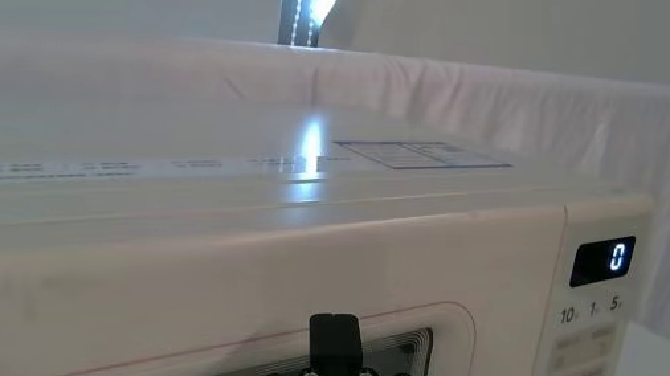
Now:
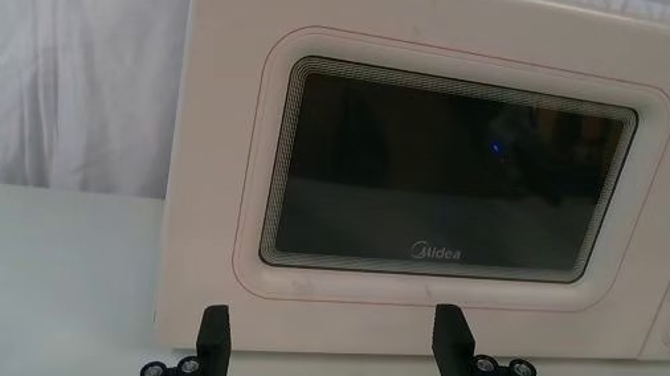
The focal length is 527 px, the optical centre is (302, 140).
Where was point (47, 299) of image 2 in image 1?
out of view
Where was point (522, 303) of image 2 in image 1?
out of view
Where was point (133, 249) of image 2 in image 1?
out of view
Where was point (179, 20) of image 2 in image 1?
out of view
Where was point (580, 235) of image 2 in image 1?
out of view
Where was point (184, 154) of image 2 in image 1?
out of view
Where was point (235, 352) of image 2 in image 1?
out of view
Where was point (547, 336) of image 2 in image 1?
out of view
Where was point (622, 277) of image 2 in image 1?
out of view
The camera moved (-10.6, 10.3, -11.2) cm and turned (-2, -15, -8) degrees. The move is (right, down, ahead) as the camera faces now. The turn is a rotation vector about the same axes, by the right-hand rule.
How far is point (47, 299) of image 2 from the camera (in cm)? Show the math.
In image 1: out of view, so can't triangulate
Depth ≈ 35.7 cm
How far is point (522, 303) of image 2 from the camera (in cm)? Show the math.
In image 1: out of view, so can't triangulate
Depth ≈ 35.0 cm
